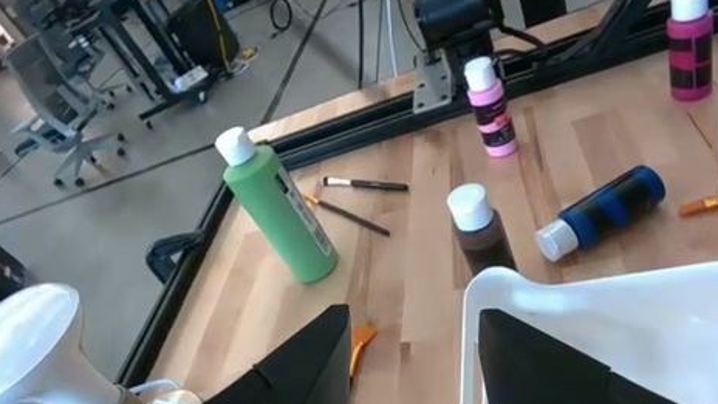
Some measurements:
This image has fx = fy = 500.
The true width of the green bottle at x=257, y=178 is 0.05 meters.
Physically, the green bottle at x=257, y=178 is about 0.16 meters in length.
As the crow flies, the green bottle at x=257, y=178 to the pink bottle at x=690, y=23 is 0.39 meters.
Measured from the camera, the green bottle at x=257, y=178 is 0.42 meters away.
